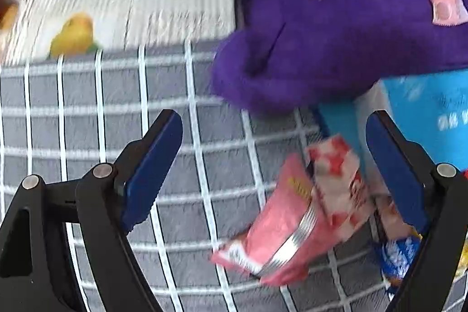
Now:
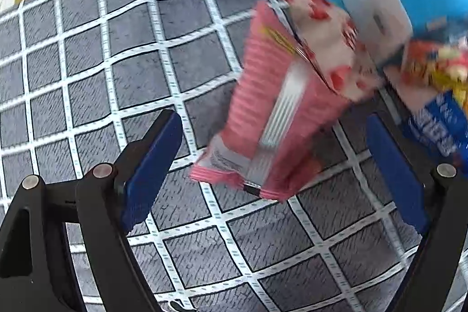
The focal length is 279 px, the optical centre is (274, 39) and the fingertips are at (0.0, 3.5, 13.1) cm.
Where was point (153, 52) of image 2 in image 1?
[190, 153]
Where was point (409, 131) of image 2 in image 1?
[381, 254]
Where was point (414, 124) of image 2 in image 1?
[385, 250]
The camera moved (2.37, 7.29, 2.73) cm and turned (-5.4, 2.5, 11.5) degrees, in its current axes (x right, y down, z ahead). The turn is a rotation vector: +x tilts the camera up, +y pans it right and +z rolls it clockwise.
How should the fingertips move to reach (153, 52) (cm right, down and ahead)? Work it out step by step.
In image 1: (190, 153)
Lens distortion: too large to triangulate
Depth by eye ≈ 17.4 cm
Right of the camera ≈ -8.0 cm
Down from the camera ≈ 0.9 cm
From the fingertips = (right, down, depth) - fingertips = (-8.0, 0.9, 17.4) - (0.0, 3.5, 13.1) = (-8.0, -2.6, 4.3) cm
Between the fingers? no
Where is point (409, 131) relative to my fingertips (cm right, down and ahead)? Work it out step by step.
In image 1: (381, 254)
Lens distortion: too large to triangulate
Depth by eye ≈ 14.0 cm
Right of the camera ≈ 7.8 cm
Down from the camera ≈ 5.2 cm
From the fingertips = (right, down, depth) - fingertips = (7.8, 5.2, 14.0) - (0.0, 3.5, 13.1) = (7.8, 1.7, 0.9) cm
Between the fingers? no
